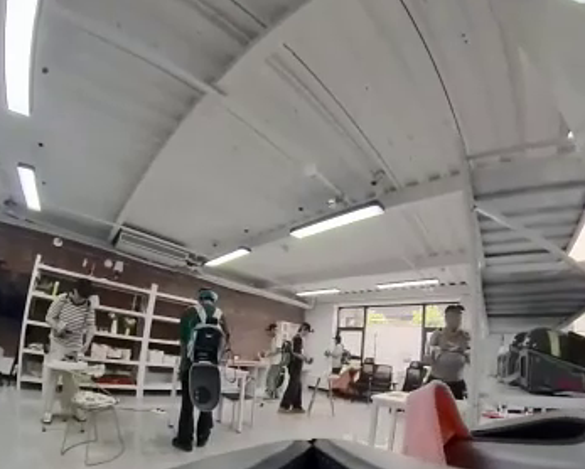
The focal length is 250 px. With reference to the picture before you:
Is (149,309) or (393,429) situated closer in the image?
(393,429)

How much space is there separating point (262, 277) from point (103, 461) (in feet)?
14.617

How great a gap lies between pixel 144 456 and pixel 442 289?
5.708 m

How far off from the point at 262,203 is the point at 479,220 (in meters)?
2.551

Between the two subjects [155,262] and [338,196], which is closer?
[338,196]

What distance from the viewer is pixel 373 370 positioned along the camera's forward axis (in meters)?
4.721

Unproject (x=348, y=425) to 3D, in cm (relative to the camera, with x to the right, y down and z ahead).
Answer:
(81.4, 277.1, 295.5)

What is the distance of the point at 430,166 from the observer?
7.603 ft

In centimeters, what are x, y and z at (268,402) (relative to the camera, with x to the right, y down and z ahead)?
(-49.5, 308.6, 403.1)

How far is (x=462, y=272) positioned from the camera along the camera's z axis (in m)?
4.304

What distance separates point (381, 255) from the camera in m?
4.208

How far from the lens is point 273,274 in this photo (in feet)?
17.961

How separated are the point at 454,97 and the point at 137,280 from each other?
16.676ft

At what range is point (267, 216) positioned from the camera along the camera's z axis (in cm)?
360.8

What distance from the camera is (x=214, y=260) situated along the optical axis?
4.280 metres

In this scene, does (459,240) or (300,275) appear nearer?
(459,240)

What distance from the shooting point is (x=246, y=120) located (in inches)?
81.94

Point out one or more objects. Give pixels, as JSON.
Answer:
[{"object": "cloth", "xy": [432, 424]}]
